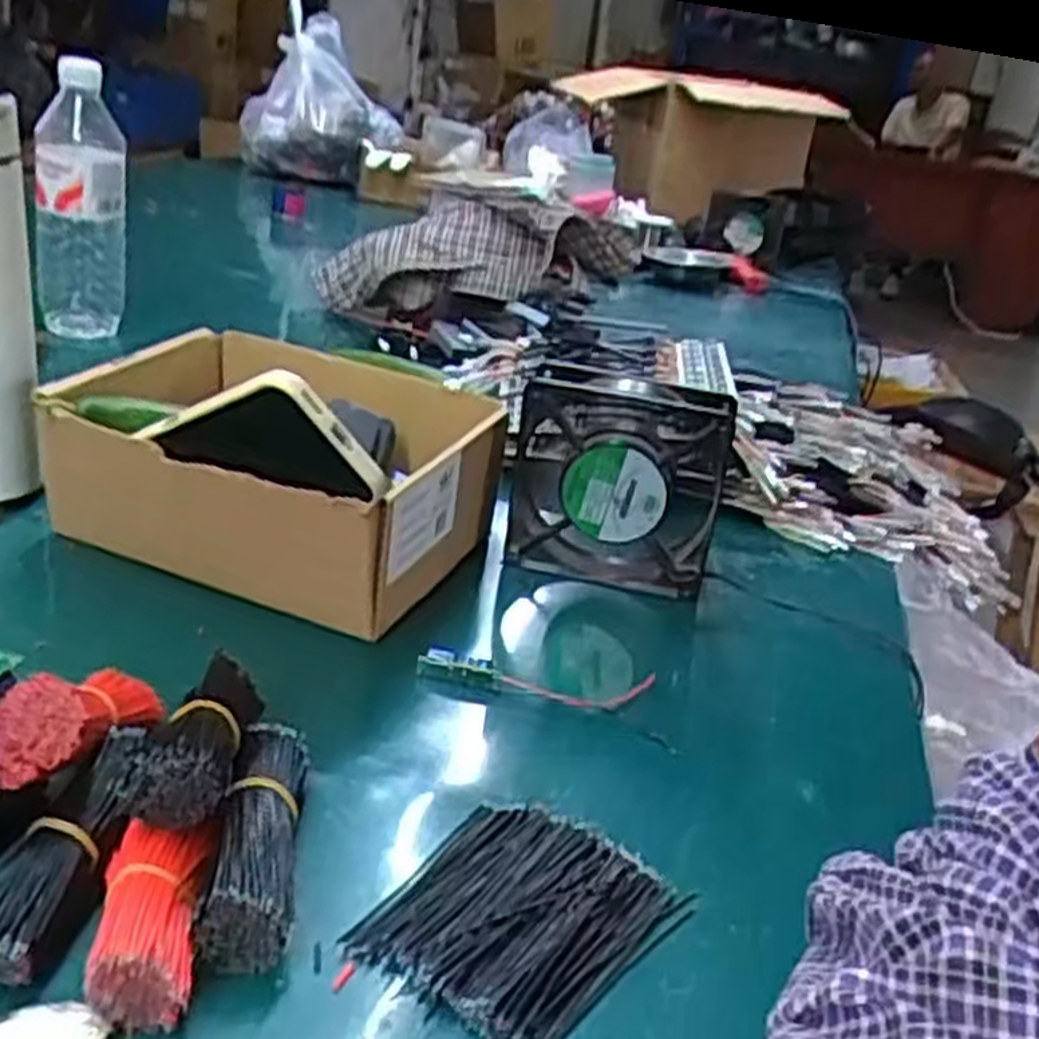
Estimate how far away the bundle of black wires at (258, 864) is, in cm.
40.4
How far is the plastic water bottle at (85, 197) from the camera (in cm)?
90.8
